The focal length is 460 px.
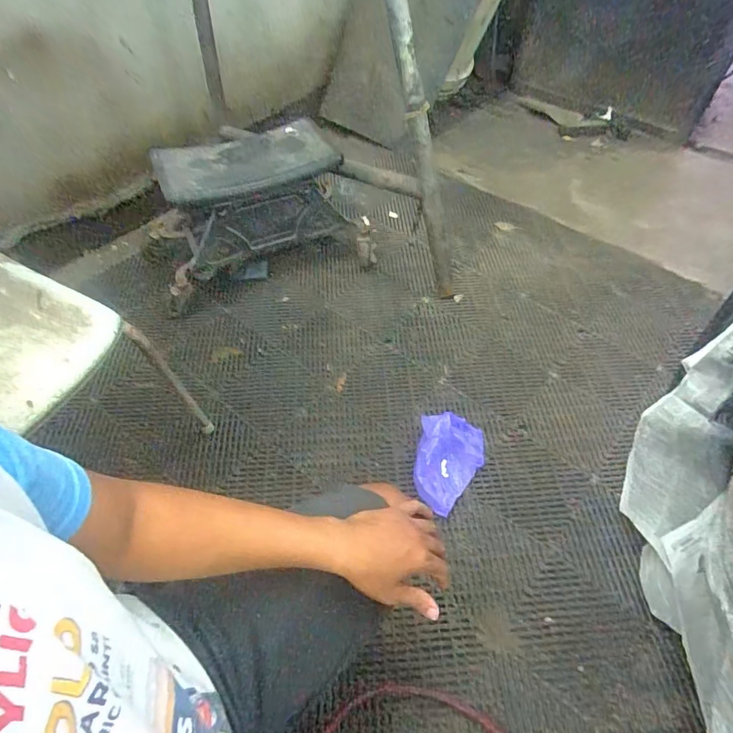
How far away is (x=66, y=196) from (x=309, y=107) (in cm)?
97.1

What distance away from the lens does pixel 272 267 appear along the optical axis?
1340mm

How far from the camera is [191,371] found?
116.5cm

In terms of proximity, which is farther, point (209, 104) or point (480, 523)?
point (209, 104)

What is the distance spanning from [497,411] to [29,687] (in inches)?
38.78

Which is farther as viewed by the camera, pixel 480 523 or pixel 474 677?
pixel 480 523

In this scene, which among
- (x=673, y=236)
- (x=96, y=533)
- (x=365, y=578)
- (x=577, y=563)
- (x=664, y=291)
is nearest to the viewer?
(x=96, y=533)

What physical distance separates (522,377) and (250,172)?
85.2cm

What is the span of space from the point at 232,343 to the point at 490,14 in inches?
63.73

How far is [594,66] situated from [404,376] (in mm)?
1657

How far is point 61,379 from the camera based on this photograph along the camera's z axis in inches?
25.29

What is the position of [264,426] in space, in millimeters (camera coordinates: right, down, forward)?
(-238, 140, 1071)

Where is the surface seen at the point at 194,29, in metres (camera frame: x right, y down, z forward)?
(-0.574, -1.125, 1.523)

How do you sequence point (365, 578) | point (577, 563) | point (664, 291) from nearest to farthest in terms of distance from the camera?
point (365, 578), point (577, 563), point (664, 291)

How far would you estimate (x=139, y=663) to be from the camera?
1.103 ft

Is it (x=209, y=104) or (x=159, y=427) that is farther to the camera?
(x=209, y=104)

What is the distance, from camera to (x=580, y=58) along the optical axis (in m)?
1.86

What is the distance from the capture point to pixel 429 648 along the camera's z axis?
80.0 centimetres

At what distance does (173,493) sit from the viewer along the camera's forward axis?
44.6 centimetres

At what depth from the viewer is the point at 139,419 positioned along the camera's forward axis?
1.06 meters

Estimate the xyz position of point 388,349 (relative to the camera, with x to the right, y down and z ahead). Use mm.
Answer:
(58, -46, 1223)

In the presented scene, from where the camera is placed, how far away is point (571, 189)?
169.0 cm

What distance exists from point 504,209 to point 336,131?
0.80 metres
